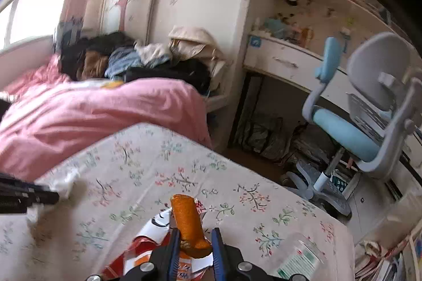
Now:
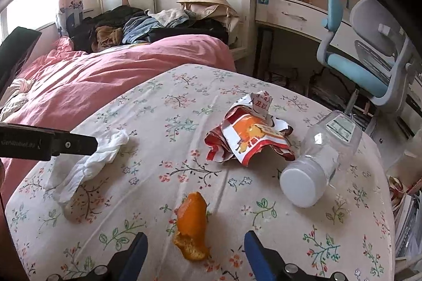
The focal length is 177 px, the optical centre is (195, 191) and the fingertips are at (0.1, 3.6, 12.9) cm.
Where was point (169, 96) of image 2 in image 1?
[96, 182]
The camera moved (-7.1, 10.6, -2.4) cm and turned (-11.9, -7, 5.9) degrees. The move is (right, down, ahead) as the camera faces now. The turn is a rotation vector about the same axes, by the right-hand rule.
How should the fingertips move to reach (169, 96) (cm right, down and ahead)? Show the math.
Same point in image 1: (96, 182)
Lens distortion: too large to triangulate
Depth by eye ≈ 25.2 cm
Right of the camera ≈ -4.3 cm
Down from the camera ≈ -15.2 cm
Offset = (right, down, depth) - fingertips = (-4.3, -15.2, 25.2) - (0.1, 3.6, 12.9) = (-4.4, -18.8, 12.3) cm
Is that point where the fingertips would close? no
